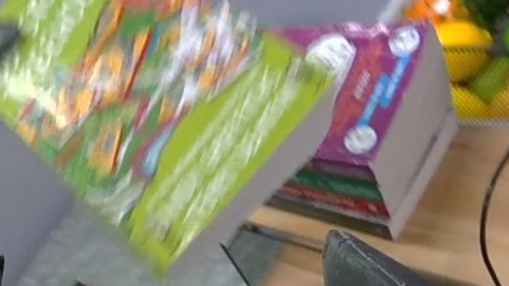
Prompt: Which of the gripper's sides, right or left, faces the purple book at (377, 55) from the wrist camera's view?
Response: Right.

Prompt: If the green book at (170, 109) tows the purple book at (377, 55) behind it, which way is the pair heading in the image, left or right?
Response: Left.

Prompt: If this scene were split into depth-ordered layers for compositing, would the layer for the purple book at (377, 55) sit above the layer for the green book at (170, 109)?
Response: No.

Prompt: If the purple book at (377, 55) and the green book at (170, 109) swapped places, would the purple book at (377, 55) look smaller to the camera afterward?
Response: No.

